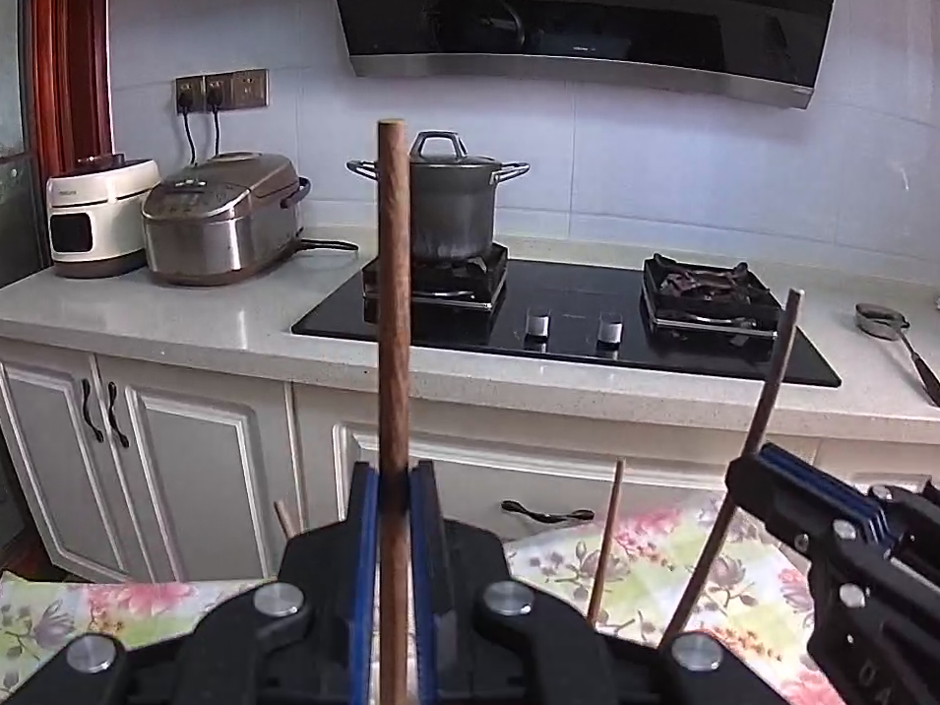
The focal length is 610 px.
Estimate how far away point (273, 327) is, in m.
0.91
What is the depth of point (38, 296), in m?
1.08
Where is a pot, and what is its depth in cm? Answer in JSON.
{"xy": [454, 189], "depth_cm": 90.6}
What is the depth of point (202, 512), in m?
1.02
